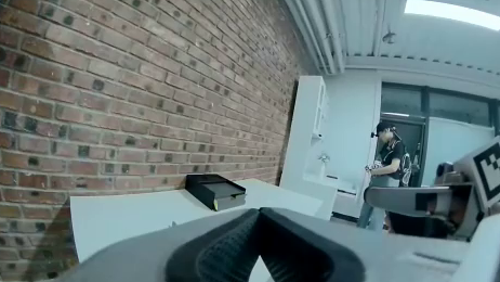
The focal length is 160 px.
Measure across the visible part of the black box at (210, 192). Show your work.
True size ≈ 27.5 cm
Opposite edges: (189, 192), (245, 192)
Size in pixels = 245 − 189 = 56 px
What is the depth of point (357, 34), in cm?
208.0
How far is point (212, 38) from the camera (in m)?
0.818
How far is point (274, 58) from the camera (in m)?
1.405
